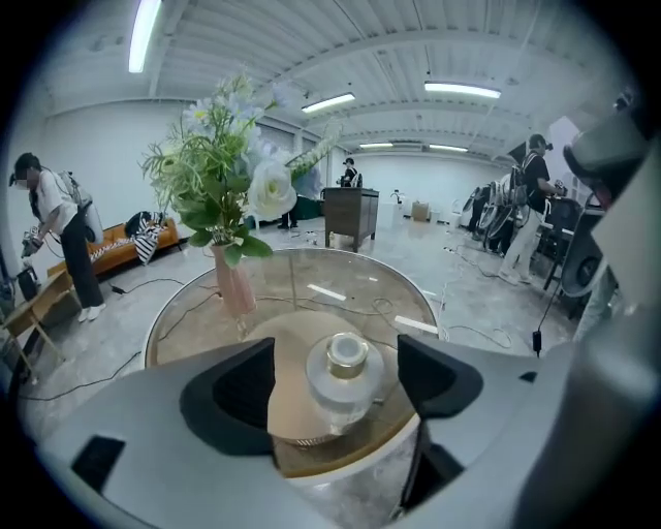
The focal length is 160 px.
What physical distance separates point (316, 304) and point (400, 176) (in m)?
6.17

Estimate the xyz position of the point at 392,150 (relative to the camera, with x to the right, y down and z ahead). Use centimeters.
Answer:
(215.9, -412.9, 471.3)

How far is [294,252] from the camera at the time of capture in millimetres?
594

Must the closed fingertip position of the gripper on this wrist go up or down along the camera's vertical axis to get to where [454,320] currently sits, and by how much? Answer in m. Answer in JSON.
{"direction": "down", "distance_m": 0.309}

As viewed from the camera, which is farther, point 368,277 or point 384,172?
point 384,172

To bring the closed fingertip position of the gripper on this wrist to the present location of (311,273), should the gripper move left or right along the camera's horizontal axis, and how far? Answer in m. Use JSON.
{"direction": "left", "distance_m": 0.093}

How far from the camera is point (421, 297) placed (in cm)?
32.0

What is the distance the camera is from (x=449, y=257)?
1833 millimetres

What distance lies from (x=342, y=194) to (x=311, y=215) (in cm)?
286.8

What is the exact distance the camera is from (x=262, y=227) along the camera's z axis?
123.83 inches

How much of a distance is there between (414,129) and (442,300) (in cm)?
510.8

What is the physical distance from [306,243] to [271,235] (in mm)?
845

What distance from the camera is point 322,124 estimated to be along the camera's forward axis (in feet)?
10.95

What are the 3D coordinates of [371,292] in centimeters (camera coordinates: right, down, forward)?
(12.1, 9.1, 48.2)

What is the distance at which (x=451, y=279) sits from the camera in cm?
130.2

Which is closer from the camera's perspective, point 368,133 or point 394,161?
point 368,133

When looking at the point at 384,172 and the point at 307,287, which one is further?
the point at 384,172

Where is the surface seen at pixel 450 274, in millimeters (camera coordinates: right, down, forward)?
(1220, 105, 1398)

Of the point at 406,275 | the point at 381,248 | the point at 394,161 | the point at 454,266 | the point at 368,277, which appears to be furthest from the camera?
the point at 394,161

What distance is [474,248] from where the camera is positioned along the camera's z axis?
2.33 meters

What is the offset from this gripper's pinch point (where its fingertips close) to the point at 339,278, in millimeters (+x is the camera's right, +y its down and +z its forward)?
(14, -2, 451)

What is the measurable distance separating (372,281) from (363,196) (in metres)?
1.43

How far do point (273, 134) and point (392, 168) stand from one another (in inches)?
166.32

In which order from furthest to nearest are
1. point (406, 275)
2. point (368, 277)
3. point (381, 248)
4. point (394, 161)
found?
1. point (394, 161)
2. point (381, 248)
3. point (406, 275)
4. point (368, 277)

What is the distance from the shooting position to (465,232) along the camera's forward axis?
12.279ft

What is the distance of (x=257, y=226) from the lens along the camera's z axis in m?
3.08

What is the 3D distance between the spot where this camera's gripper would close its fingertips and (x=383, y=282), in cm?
37.6
